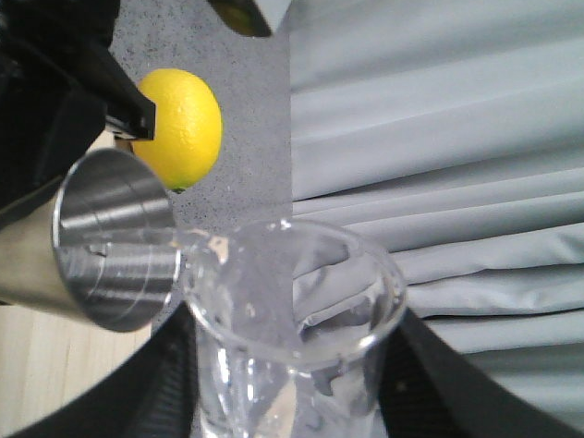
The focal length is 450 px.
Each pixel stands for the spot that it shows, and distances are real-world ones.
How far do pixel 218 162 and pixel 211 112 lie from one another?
173mm

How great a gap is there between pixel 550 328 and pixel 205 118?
437 millimetres

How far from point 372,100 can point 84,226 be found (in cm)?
64.3

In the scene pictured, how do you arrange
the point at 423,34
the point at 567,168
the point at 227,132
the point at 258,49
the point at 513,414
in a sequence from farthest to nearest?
the point at 423,34 > the point at 258,49 > the point at 567,168 > the point at 227,132 > the point at 513,414

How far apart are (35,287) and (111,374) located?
39 millimetres

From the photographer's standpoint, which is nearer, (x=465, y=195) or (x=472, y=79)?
(x=465, y=195)

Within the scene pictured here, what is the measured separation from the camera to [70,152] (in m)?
0.150

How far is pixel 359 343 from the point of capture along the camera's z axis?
0.276ft

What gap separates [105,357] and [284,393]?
227 millimetres

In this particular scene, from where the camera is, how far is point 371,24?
716 mm

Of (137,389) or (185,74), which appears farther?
(185,74)

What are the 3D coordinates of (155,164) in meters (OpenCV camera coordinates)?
(-0.091, -0.037, 0.302)

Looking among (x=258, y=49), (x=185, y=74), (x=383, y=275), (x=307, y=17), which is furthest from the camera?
(x=307, y=17)

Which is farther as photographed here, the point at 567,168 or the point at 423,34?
the point at 423,34

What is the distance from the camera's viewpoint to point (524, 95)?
587mm

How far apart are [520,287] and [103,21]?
20.86 inches

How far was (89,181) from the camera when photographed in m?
0.118

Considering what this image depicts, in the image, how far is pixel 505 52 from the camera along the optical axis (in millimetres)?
670

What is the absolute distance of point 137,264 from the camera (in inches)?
5.21

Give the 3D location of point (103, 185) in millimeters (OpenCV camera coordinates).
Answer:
(-51, -9, 123)

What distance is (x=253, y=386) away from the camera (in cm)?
9.1

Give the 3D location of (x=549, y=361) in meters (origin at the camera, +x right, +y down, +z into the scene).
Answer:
(0.287, 0.159, 0.512)

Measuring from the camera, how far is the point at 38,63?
0.440 feet
